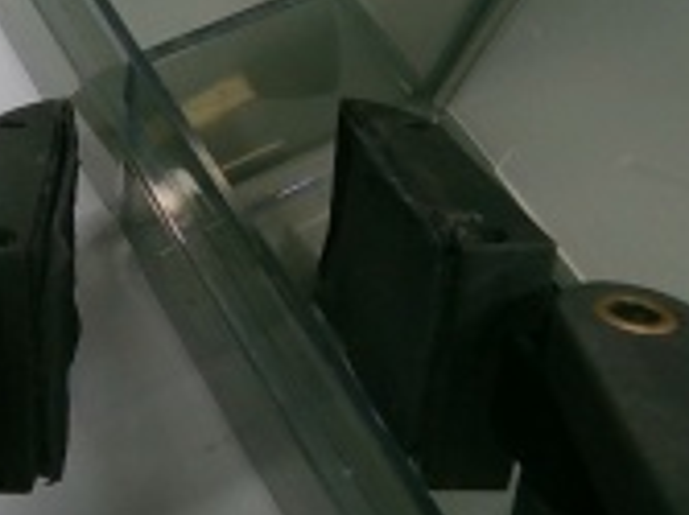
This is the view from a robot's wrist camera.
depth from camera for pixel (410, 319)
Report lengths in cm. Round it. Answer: In this image, the depth of pixel (410, 319) is roughly 7cm.
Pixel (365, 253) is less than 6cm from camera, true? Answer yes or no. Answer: No
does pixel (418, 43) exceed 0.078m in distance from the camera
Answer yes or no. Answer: Yes
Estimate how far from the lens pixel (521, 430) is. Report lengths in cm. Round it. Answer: In this image, the depth of pixel (521, 430) is roughly 7cm.
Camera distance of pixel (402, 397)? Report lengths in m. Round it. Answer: From the viewpoint of this photo, pixel (402, 397) is 0.08m away.
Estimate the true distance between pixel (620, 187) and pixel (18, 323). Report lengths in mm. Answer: In the real scene, pixel (620, 187) and pixel (18, 323) are separated by 69mm, point to point.
